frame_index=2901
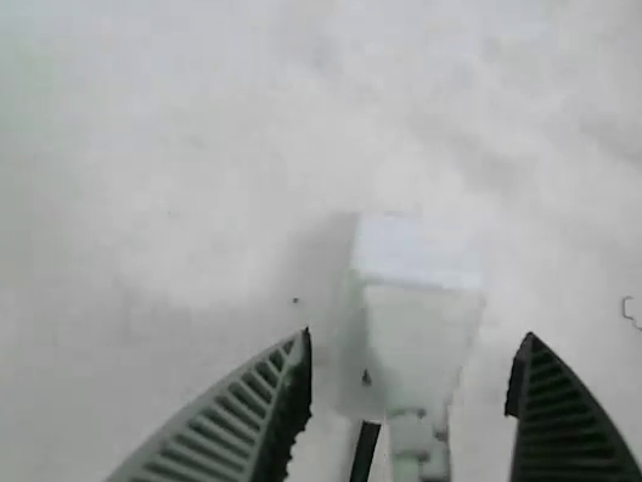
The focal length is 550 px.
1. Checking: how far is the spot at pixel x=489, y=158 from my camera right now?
Roughly 12 cm.
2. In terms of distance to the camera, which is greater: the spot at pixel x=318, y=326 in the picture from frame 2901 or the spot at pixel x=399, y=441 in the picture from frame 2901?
The spot at pixel x=318, y=326 in the picture from frame 2901.
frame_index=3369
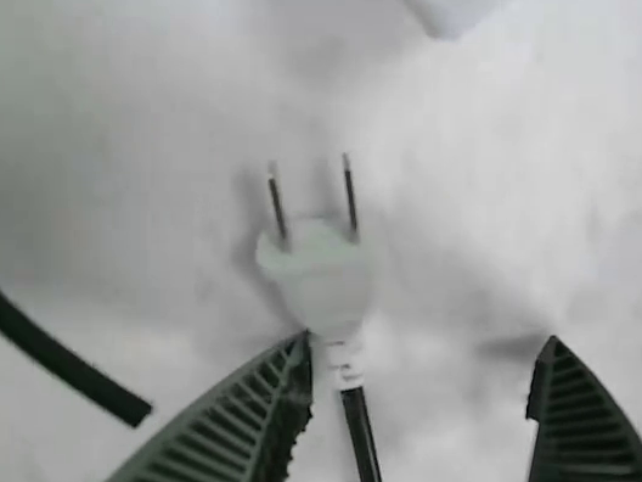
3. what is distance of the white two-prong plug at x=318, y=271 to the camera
Roughly 12 cm.
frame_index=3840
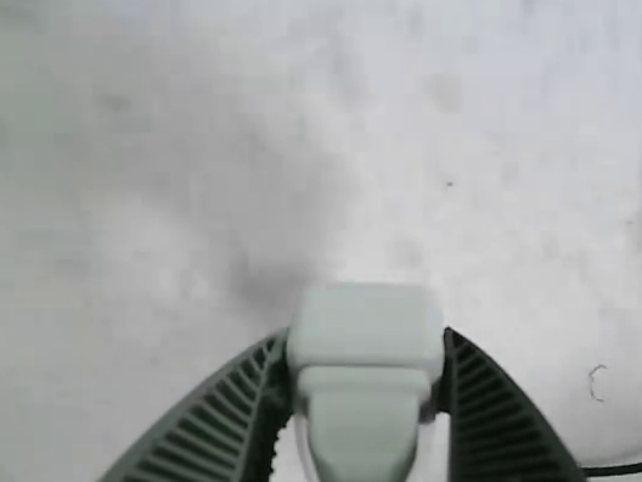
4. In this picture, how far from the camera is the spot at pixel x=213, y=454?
Roughly 9 cm.
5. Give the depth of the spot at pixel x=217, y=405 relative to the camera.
Roughly 10 cm.
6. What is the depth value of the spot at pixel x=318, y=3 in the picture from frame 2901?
Roughly 11 cm.
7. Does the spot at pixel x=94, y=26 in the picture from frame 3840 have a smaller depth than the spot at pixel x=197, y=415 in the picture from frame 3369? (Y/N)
N.
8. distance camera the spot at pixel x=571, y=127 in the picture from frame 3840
Roughly 14 cm.
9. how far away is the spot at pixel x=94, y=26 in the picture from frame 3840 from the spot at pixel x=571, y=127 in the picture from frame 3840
Roughly 12 cm.
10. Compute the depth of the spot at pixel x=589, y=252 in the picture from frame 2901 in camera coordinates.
Roughly 13 cm.
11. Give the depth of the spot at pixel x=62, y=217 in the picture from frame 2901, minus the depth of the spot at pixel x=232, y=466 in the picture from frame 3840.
4 cm.
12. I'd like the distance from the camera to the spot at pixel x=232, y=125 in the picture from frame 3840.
Roughly 15 cm.
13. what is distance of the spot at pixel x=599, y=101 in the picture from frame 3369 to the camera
Roughly 10 cm.
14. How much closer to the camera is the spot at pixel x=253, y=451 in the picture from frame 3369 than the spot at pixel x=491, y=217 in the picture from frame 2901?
4 cm.
